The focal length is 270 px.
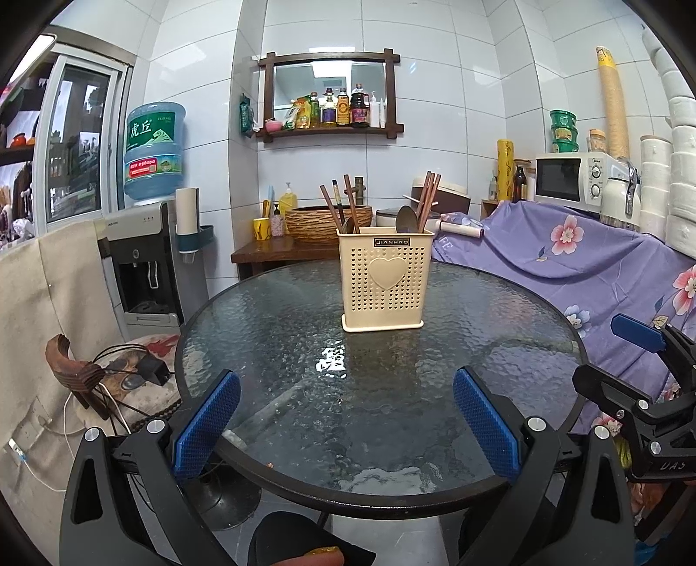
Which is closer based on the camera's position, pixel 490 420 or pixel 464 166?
pixel 490 420

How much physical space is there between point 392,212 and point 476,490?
1.025 metres

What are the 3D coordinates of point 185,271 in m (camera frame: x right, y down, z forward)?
(-0.633, -0.085, 0.902)

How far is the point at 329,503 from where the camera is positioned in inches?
6.37

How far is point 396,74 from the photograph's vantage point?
1.112m

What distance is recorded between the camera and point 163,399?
391 mm

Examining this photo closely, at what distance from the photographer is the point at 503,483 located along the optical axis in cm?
15.6

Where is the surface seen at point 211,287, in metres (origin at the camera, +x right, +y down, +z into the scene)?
(-0.623, -0.024, 1.110)

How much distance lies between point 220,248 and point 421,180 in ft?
3.237

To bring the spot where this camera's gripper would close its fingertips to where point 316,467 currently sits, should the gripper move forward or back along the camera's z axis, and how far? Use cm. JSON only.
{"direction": "forward", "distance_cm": 6.9}

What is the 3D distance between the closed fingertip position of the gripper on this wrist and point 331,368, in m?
0.221

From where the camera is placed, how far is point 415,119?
122.1 centimetres

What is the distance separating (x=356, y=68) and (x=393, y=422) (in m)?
1.627

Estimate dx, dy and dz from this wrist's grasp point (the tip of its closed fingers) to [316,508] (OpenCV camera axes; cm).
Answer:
(-2.6, 14.3, 3.6)

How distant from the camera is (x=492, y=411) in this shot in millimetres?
76

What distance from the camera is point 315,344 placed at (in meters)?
0.398

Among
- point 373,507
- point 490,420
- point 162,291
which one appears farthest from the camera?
point 162,291

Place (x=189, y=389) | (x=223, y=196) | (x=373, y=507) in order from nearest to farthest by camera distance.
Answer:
(x=373, y=507), (x=189, y=389), (x=223, y=196)

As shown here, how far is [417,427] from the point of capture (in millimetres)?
242

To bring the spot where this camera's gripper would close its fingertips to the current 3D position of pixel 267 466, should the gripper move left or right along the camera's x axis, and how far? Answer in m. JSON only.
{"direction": "left", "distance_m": 0.071}

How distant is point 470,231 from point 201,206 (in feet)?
3.627

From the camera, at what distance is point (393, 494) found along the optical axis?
0.562ft

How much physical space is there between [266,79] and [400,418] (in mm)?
1624

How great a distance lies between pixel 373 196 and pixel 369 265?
111.4 centimetres

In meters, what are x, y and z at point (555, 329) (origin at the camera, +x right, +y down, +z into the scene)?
(0.399, 0.070, 0.396)

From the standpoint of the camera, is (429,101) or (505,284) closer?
(505,284)

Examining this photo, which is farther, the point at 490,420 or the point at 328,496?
the point at 328,496
